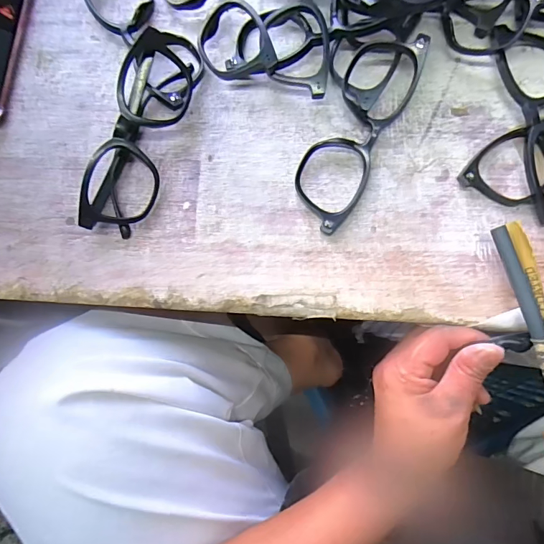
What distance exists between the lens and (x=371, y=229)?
284 mm

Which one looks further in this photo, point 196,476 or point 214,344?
point 214,344

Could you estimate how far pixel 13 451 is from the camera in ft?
0.773

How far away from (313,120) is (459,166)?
10.7 centimetres

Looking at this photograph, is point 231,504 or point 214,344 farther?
point 214,344

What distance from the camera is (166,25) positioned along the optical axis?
0.318 m

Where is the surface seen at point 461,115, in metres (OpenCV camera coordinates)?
(0.134, -0.111, 0.291)

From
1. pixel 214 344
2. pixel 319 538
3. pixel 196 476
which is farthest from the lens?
pixel 214 344

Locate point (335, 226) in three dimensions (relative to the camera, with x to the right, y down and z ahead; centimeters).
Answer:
(4.4, -3.1, 28.4)

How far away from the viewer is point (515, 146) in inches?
11.19

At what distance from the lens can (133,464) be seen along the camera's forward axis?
0.258 meters

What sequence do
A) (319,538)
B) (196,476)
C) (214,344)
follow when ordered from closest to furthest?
(319,538)
(196,476)
(214,344)

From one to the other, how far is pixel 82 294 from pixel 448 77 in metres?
0.302

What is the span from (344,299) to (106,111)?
0.225m

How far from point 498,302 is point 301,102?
0.635 ft

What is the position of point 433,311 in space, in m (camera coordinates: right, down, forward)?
(0.107, 0.026, 0.274)

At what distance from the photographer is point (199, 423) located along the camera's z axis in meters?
0.299

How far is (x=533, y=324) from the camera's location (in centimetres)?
25.1

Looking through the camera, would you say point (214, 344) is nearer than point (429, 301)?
No

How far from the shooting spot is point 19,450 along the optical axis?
0.234 metres

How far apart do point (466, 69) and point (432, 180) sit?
0.087 metres

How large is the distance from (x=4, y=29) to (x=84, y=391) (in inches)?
10.94

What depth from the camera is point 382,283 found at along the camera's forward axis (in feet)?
0.920
